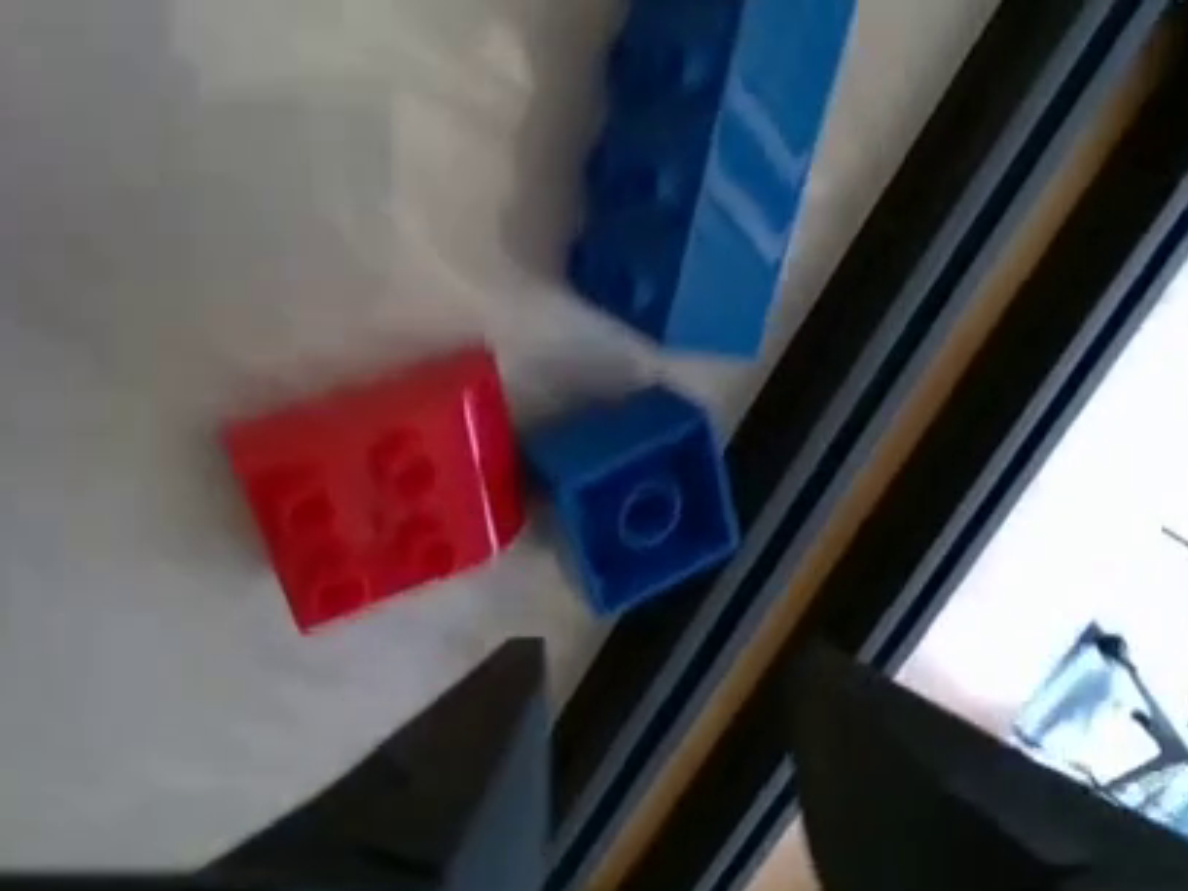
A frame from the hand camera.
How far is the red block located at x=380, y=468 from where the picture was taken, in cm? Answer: Roughly 15.0 centimetres from the viewpoint.
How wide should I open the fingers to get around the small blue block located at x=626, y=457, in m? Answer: Around 0.033 metres, I'd say.
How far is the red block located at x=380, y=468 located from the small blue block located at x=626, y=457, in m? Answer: 0.042 metres or so.
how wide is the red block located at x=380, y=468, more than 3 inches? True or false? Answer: false
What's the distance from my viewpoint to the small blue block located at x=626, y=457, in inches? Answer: Maybe 6.5 inches.
